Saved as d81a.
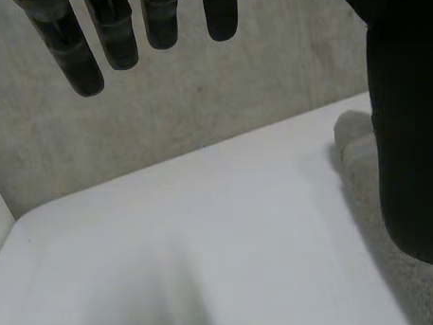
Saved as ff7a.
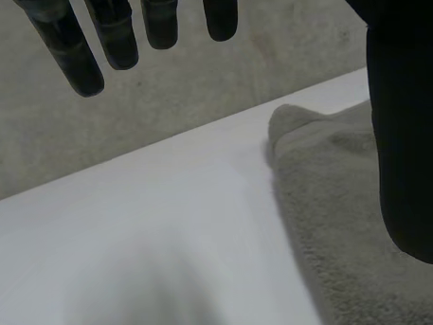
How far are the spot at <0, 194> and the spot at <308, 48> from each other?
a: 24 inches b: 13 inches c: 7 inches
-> a
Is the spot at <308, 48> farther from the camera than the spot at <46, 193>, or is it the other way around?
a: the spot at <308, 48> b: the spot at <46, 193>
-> a
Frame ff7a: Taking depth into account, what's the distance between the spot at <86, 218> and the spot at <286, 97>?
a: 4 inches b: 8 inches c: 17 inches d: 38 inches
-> c
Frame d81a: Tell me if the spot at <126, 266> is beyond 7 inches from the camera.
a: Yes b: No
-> a
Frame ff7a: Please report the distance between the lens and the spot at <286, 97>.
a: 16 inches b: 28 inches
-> b
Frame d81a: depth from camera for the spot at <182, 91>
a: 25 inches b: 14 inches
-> a
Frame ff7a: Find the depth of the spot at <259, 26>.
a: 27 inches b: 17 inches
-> a
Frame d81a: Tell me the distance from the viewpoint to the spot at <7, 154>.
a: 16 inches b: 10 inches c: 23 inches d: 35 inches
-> c
